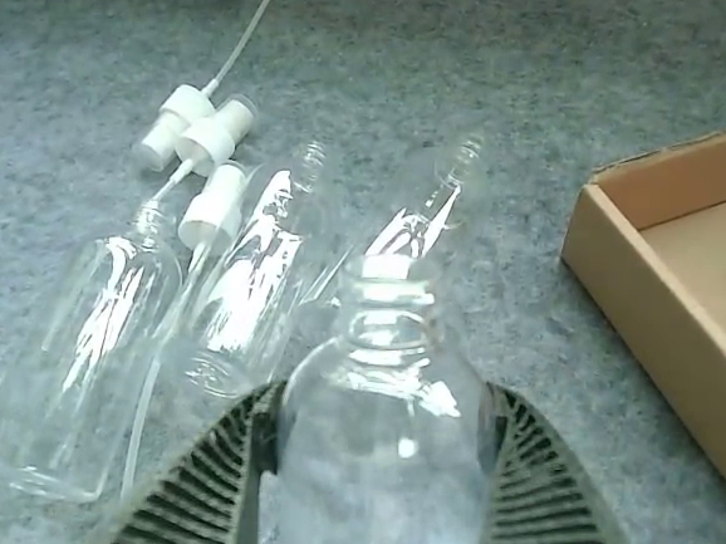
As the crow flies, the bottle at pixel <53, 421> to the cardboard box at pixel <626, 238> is 21 centimetres.
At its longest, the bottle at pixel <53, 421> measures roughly 12 centimetres.
